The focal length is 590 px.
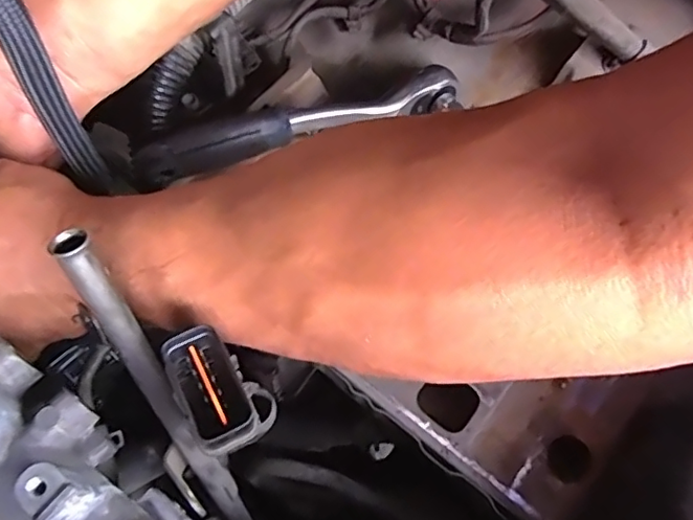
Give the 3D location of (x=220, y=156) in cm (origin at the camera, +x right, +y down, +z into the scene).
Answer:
(-7.0, -5.7, 32.6)

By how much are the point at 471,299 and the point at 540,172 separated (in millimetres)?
41

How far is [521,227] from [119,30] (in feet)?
0.73

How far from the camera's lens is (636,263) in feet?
0.47

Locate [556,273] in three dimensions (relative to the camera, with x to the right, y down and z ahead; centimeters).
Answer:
(5.3, 0.4, 15.2)

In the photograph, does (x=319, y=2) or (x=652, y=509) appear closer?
(x=652, y=509)

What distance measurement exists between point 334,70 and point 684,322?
12.41 inches

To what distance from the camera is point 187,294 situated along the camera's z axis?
0.745 ft

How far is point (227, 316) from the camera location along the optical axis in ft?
0.73

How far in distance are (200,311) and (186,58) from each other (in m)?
0.18

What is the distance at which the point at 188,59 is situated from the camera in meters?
0.35

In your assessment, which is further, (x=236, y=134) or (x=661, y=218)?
(x=236, y=134)

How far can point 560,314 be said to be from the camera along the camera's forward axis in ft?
0.50

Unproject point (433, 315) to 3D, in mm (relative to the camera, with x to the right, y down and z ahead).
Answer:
(25, 16, 171)

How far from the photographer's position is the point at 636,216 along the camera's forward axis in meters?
0.14

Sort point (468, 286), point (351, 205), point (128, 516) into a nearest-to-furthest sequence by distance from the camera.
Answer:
1. point (468, 286)
2. point (351, 205)
3. point (128, 516)

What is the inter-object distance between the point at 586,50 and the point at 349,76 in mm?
149

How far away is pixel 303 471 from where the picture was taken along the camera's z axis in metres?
0.33

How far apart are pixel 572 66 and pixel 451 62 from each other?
0.258 ft

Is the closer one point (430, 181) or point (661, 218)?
point (661, 218)

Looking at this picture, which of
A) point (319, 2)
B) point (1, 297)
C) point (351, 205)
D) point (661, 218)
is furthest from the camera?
point (319, 2)

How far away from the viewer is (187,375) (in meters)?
0.23

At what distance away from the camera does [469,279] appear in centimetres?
16.2
